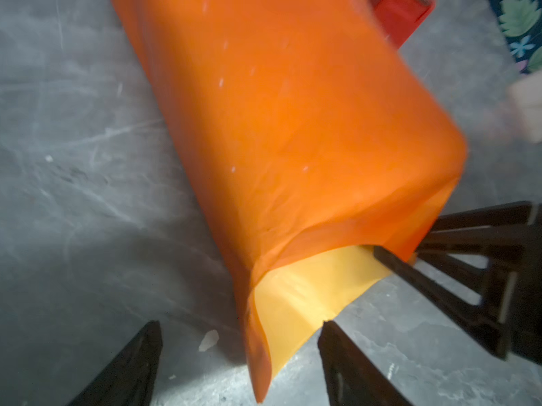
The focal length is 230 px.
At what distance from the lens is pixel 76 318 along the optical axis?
10.7cm

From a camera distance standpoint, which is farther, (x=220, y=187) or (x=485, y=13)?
(x=485, y=13)

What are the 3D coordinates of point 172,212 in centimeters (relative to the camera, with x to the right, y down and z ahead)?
(-6.5, 0.6, 14.1)

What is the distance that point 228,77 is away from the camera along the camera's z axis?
0.09 meters

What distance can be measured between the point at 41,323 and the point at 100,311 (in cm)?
2.6

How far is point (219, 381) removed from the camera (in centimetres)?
13.1

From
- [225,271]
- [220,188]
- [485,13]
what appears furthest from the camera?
[485,13]

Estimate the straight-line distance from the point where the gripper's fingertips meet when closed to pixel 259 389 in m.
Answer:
0.05

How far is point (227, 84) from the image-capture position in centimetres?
9.2

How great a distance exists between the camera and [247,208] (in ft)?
0.28

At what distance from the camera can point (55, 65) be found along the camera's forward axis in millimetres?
129

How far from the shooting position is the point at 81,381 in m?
0.10

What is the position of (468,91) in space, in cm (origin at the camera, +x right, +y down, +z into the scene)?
(28.1, -15.0, 36.7)

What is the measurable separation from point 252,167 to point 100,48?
0.498 feet

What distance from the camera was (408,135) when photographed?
0.395ft

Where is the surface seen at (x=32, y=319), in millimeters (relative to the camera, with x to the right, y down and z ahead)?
(-120, 55, 99)

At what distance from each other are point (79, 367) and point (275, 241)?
0.12m

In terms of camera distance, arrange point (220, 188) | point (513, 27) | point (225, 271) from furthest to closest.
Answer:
point (513, 27) > point (225, 271) > point (220, 188)

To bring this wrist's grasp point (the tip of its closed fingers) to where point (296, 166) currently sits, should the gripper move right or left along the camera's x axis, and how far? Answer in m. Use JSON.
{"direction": "right", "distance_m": 0.022}

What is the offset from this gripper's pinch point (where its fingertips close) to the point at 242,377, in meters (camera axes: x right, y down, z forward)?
(-0.005, 0.049, 0.045)

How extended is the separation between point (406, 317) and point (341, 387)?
0.508 ft

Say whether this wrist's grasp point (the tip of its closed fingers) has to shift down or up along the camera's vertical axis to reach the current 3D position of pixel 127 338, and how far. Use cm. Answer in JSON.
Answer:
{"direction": "down", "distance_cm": 1.8}

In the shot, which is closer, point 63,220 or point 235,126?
point 235,126

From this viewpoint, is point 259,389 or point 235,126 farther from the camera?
point 259,389

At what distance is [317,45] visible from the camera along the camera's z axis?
116mm

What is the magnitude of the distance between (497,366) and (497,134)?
0.962 feet

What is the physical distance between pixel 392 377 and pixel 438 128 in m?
0.12
